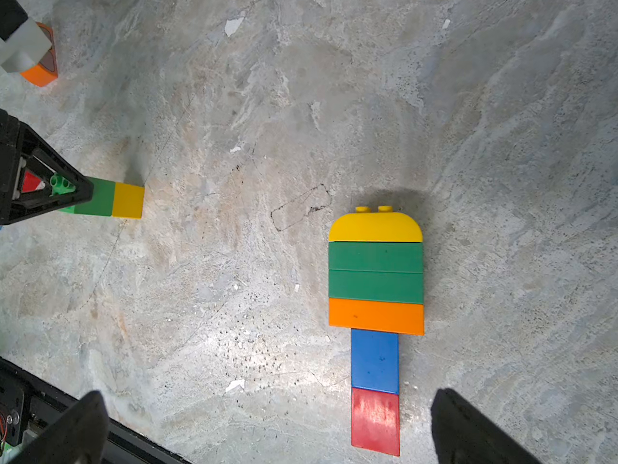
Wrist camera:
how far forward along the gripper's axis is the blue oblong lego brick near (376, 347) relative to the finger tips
Roughly 10.7 cm.

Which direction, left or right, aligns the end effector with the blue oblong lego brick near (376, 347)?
Confirmed: right.

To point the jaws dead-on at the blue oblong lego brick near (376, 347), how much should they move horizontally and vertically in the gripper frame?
It's 7.7 cm to the right and 8.6 cm down.

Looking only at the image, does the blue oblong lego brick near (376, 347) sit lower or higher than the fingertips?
In the image, the blue oblong lego brick near (376, 347) appears higher than the fingertips.

